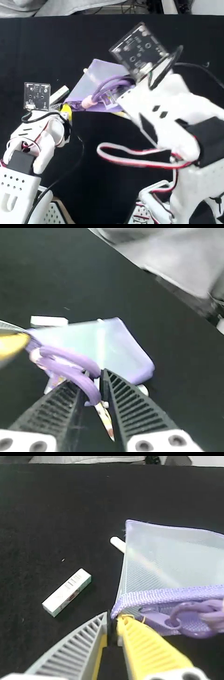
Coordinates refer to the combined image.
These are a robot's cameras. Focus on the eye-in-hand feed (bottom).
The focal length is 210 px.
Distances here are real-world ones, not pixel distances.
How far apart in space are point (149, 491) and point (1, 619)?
0.276 m

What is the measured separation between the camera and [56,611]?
22.6cm

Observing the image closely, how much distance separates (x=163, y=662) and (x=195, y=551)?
0.678 ft

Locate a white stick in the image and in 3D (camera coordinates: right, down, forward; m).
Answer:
(117,542), at (0.008, -0.034, 0.284)

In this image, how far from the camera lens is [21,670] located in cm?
20.4

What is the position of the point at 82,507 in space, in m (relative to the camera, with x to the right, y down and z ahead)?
(-0.042, -0.087, 0.309)

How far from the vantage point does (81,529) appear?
29.0cm

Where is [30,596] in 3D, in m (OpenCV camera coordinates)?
(-0.090, 0.031, 0.238)

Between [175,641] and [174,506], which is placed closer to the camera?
[175,641]

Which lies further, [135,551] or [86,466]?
[86,466]

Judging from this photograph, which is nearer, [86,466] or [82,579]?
[82,579]

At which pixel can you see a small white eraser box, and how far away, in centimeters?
(67,592), 22.9 centimeters

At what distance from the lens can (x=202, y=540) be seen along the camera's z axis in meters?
0.275

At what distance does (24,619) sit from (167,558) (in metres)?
0.173

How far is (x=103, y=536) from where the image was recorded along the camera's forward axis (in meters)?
0.290

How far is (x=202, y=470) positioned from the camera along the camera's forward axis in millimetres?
389

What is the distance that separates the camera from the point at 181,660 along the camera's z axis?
8.5 cm

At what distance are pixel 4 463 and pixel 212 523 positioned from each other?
13.22 inches

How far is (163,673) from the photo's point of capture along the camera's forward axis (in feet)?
0.250

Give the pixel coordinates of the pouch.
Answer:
(187, 568)
